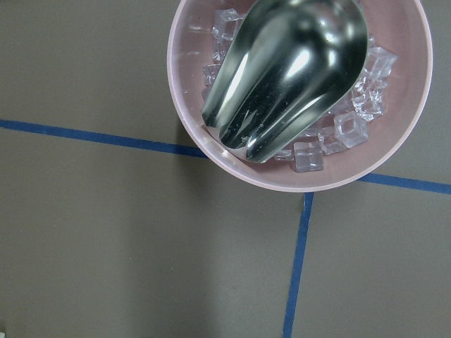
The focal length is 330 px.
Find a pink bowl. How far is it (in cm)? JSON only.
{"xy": [398, 24], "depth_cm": 27.0}
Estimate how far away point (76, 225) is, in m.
0.36
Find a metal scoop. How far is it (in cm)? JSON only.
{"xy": [297, 55], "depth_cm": 26.5}
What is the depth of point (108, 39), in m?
0.35
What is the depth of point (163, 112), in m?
0.35
